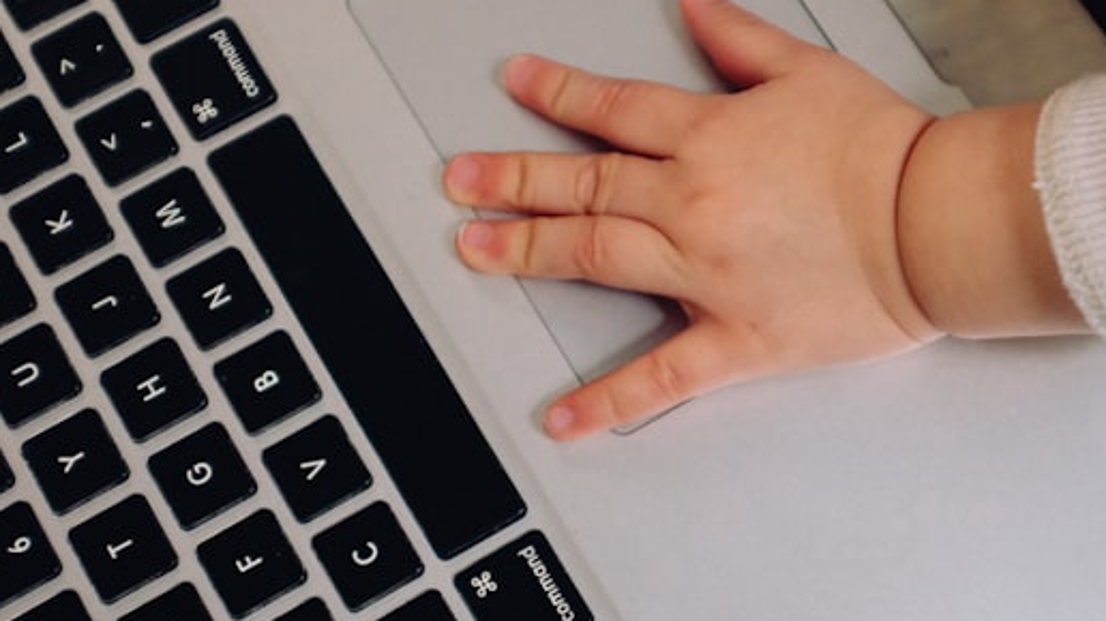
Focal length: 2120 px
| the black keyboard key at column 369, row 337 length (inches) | 3.4 |
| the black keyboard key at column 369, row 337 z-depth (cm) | 39.3 |
